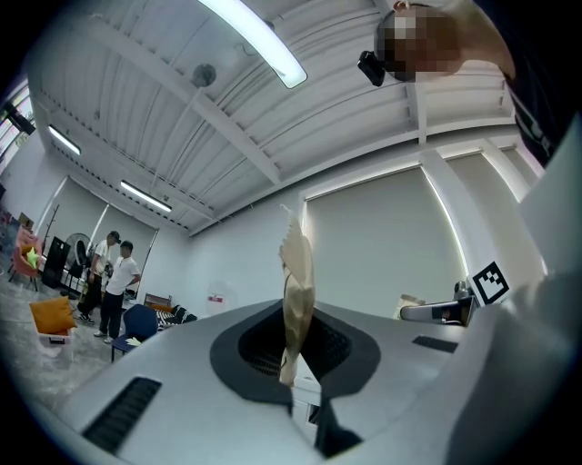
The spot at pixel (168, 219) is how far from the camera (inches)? 138.7 inches or so.
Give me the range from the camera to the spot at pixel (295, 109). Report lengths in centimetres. It's about 122.2 centimetres away.
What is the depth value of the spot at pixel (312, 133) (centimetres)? Close to 147.0 centimetres.
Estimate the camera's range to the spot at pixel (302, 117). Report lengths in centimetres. 130.3 centimetres, roughly.
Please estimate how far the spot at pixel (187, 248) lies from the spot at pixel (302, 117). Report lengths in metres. Around 4.826 metres.
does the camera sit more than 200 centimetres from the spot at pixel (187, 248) yes
